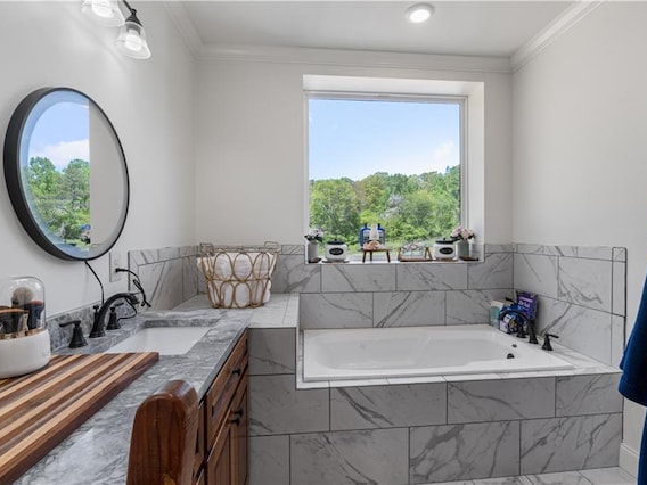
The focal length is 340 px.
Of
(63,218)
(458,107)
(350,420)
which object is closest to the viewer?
(63,218)

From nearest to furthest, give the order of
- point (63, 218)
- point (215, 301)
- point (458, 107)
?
point (63, 218), point (215, 301), point (458, 107)

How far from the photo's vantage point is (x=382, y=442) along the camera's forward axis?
174cm

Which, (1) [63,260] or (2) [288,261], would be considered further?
(2) [288,261]

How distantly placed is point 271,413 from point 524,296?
1.98m

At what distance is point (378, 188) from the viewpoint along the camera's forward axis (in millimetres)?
2988

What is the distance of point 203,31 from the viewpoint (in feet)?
7.92

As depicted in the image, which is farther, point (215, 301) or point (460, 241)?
point (460, 241)

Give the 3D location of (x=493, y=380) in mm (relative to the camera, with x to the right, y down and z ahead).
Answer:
(896, 727, 1770)

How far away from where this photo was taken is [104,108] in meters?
1.48

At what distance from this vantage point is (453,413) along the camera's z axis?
5.76ft

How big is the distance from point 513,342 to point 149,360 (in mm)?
2276

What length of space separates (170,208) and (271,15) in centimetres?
139

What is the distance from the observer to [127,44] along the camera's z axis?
55.6 inches

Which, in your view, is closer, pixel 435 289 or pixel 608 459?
pixel 608 459

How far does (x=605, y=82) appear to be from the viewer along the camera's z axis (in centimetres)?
191

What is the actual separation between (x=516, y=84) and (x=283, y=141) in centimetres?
193

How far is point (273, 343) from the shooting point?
1.76 metres

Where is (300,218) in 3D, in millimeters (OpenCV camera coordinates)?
(-176, -189, 2665)

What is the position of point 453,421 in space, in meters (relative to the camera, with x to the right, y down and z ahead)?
(0.68, 0.93, 1.75)

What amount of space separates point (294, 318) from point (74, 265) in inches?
41.2

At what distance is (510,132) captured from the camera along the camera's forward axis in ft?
9.09

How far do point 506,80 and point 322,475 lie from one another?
310cm
